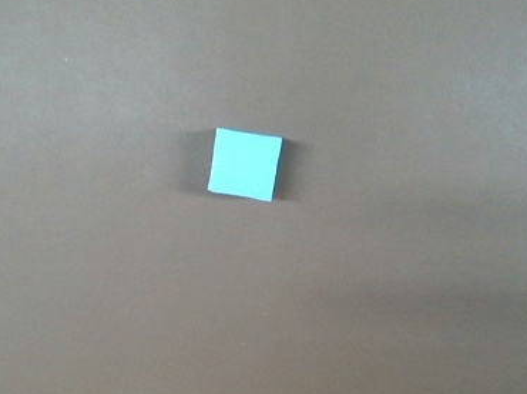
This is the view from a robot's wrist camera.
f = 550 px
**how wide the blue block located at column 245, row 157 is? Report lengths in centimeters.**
5.9 centimeters

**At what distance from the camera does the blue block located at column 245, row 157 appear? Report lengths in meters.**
0.503 meters

